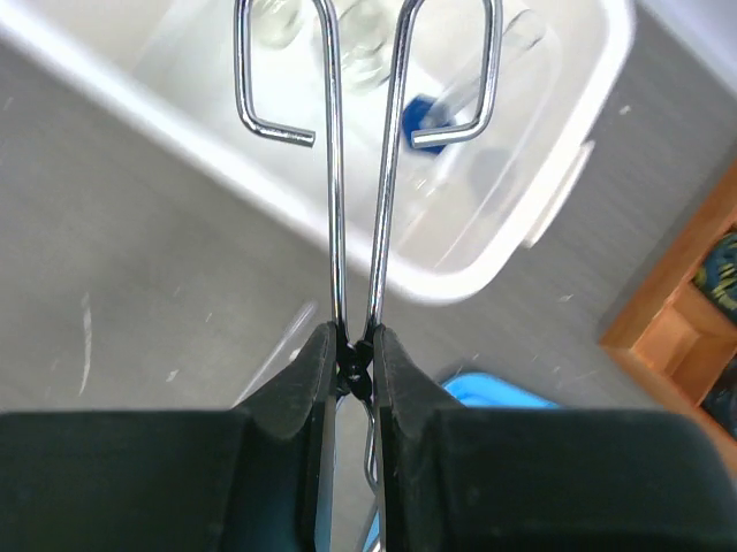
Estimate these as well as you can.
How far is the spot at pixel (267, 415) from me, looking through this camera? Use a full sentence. The camera is separated from the spot at pixel (267, 415) by 7.5cm.
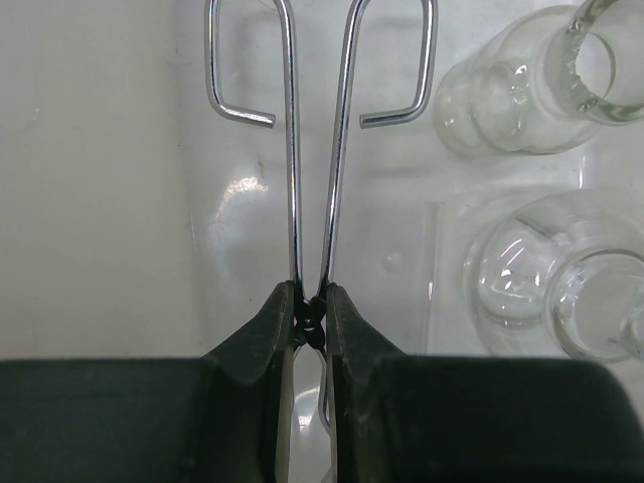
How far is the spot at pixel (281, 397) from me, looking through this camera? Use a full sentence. The camera is separated from the spot at pixel (281, 397) by 8.2cm.
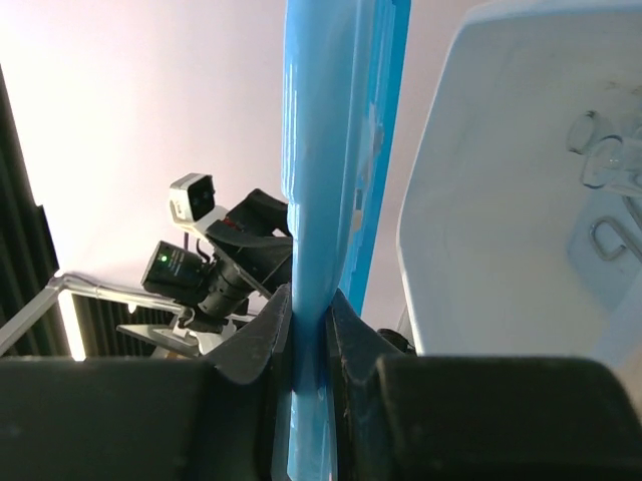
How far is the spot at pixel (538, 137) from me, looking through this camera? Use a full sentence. The camera is separated from the spot at pixel (538, 137) by 38.4cm.
